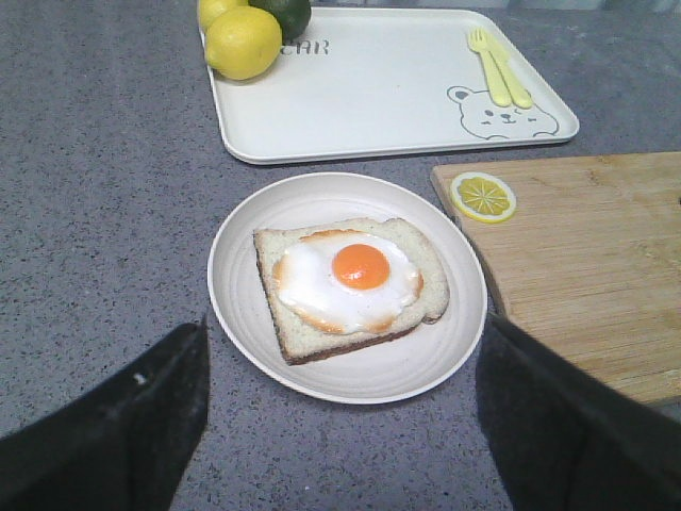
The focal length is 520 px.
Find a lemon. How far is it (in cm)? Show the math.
Pixel: (483, 197)
Opposite edges: (450, 186), (516, 208)
Apparent size = sqrt((516 - 450)^2 + (208 - 186)^2) = 70 px
Actual size: about 6.2 cm
Depth = focal length * actual size / apparent size = 520 * 6.2 / 70 = 46.1 cm
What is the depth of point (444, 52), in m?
0.647
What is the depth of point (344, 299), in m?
0.356
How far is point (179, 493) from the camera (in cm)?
28.3
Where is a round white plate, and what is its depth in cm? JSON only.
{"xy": [398, 369], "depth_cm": 35.0}
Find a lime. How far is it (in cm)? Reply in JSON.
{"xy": [296, 23], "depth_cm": 57.0}
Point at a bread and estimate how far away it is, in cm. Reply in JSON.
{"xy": [303, 343], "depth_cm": 33.7}
